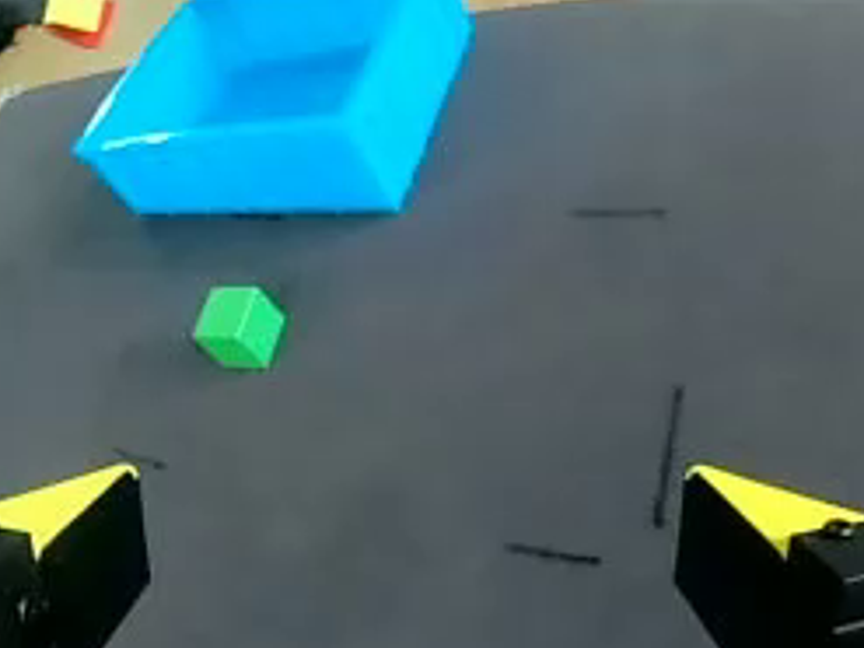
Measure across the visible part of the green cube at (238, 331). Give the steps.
Physical size ≈ 4.3 cm
Opposite edges: (228, 365), (254, 285)
Size in the image = √((254 − 228)² + (365 − 285)²) = 84 px
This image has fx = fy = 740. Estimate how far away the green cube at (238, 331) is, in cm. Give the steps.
Depth = focal length × physical size ÷ size in the image = 740 × 4.3 ÷ 84 = 37.9 cm
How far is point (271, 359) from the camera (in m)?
0.369
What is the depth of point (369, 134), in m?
0.371
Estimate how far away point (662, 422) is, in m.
0.273
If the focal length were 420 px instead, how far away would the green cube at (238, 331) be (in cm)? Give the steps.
Depth = focal length × physical size ÷ size in the image = 420 × 4.3 ÷ 84 = 21.5 cm
